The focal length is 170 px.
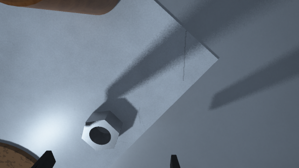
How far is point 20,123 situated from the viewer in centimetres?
14.0

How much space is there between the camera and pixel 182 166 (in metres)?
0.147

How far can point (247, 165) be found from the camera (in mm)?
142

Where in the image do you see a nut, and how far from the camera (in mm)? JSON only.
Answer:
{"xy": [98, 136], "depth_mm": 132}

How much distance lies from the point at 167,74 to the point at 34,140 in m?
0.130

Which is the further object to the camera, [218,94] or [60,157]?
[60,157]

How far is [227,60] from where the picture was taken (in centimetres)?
11.2

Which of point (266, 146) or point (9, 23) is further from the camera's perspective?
point (266, 146)

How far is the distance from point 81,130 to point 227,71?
0.401 feet

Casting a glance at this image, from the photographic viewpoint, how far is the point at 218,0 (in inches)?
3.93

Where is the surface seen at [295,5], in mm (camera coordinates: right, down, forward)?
(87, -47, 98)

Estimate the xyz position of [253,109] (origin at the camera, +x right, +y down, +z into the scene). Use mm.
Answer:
(77, 19, 124)

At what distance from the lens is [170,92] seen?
0.399ft

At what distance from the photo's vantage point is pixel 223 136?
134 mm

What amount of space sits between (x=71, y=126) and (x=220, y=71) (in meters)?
0.125

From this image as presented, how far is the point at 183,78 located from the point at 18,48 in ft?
0.388

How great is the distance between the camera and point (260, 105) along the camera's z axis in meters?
0.122

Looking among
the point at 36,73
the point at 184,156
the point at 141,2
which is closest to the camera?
the point at 141,2
